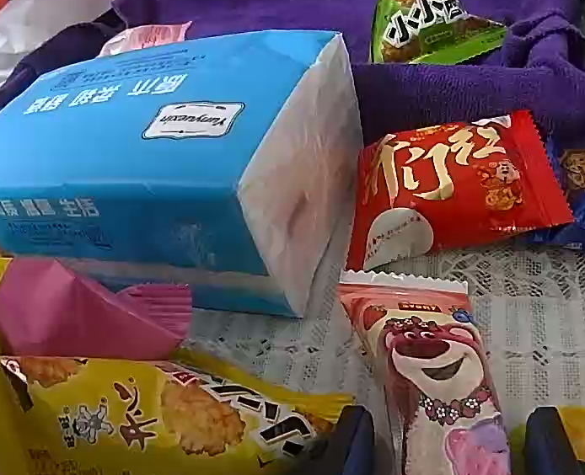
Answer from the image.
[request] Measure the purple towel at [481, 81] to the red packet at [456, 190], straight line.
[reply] Approximately 53 millimeters.
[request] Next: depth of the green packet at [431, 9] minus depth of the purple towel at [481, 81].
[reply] Approximately 51 millimeters.
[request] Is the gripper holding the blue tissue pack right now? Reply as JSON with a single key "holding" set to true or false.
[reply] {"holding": false}
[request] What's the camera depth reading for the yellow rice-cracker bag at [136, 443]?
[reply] Approximately 91 millimeters.
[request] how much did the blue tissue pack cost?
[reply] Can't tell the price from the photo.
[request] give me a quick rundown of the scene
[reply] A blue pack with Chinese text lies on a white lacy cloth, surrounded by colorful snack wrappers in red, pink, yellow and green. Purple fabric runs along the back. Dark gripper tips poke in at the bottom, on either side of a pink wrapper with a cartoon bear on it.
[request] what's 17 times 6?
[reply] 102
